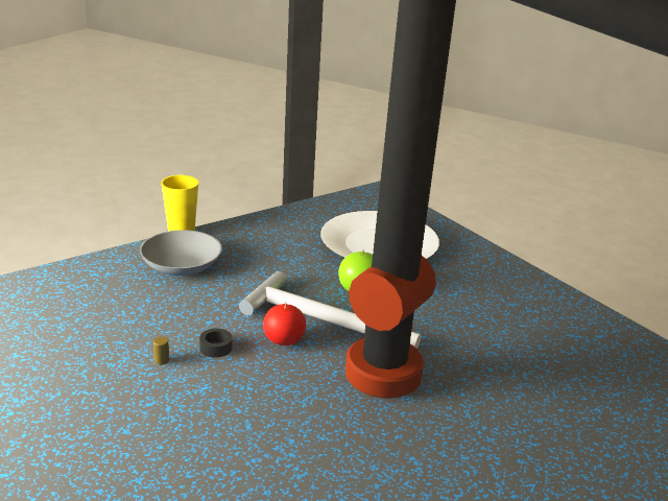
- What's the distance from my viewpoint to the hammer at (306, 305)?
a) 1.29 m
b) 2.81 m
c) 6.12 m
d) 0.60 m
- a) 1.29 m
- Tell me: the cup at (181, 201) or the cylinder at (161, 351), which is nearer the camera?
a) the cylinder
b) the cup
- a) the cylinder
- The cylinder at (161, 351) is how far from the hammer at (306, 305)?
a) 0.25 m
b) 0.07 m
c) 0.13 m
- a) 0.25 m
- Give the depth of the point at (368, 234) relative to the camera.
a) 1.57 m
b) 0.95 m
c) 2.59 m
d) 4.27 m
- a) 1.57 m
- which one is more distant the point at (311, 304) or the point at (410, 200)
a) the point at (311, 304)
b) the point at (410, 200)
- a) the point at (311, 304)
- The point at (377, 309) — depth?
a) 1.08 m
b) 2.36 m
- a) 1.08 m
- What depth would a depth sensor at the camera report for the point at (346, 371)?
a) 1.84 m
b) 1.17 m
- b) 1.17 m
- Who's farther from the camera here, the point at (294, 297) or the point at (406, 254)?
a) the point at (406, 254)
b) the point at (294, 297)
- b) the point at (294, 297)
